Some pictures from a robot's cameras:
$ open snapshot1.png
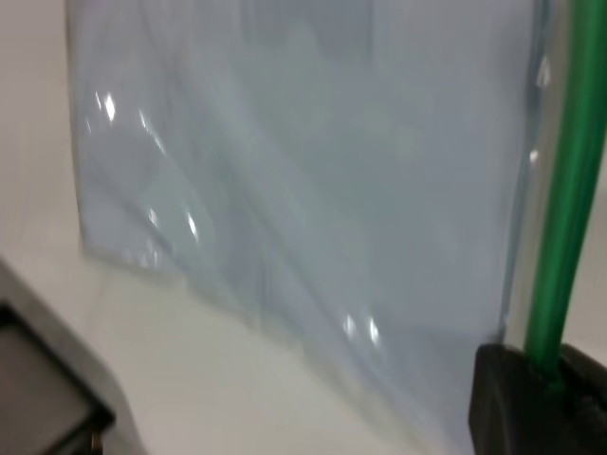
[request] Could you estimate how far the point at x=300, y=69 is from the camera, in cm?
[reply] Looks like 22.7 cm.
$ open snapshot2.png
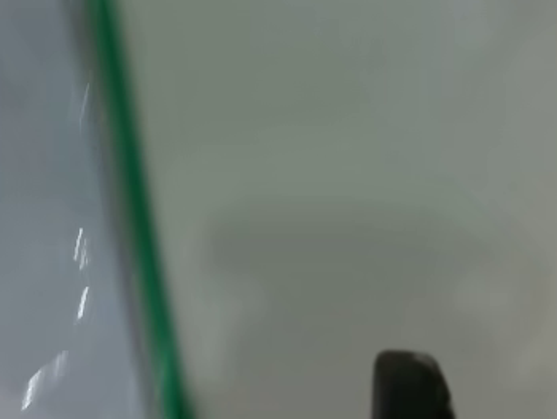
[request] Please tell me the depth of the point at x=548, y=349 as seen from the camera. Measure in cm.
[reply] That's 42.5 cm.
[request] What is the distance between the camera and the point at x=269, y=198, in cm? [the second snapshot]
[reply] The camera is 41.1 cm from the point at x=269, y=198.
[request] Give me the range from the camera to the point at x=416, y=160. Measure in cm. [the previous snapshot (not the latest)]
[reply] Close to 22.0 cm.
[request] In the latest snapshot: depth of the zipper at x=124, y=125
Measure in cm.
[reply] Depth: 40.3 cm.
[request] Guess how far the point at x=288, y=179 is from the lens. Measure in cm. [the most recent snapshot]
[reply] I'd say 41.2 cm.
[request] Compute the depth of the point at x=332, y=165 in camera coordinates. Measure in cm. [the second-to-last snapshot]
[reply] Approximately 23.3 cm.
